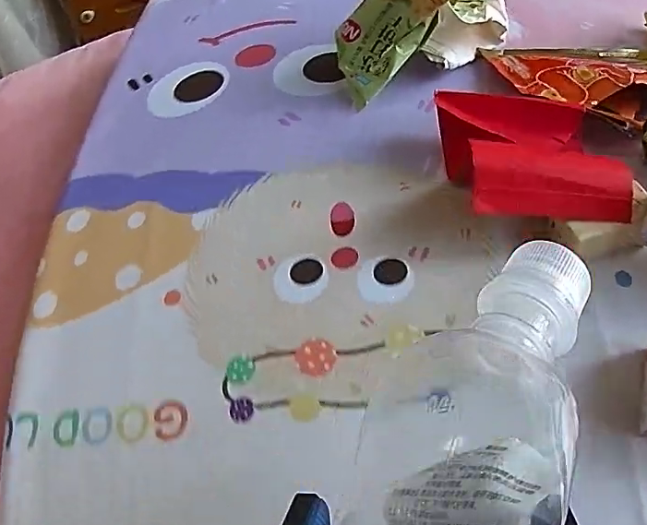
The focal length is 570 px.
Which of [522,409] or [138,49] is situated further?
[138,49]

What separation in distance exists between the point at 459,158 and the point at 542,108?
2.27 inches

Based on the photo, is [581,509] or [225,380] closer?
[581,509]

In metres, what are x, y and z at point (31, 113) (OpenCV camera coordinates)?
(-0.408, -0.222, 0.701)

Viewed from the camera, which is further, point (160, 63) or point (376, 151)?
point (160, 63)

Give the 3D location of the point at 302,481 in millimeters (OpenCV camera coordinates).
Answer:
(-11, 98, 244)

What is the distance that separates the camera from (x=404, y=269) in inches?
11.82

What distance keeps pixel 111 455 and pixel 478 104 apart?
278mm

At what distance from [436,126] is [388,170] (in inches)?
1.97

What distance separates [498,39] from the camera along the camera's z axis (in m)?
0.39

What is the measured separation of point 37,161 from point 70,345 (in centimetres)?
42.5

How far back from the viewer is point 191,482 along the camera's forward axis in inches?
9.92

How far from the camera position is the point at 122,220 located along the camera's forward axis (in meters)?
0.36

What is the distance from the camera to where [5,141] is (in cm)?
67.9

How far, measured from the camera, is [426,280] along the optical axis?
29.5cm

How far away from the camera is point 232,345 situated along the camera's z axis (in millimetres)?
290

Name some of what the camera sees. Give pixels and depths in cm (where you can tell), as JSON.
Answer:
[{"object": "crushed clear plastic bottle", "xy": [478, 452]}, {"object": "table", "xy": [125, 332], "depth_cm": 30.6}]

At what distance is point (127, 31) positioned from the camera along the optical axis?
75.9 cm
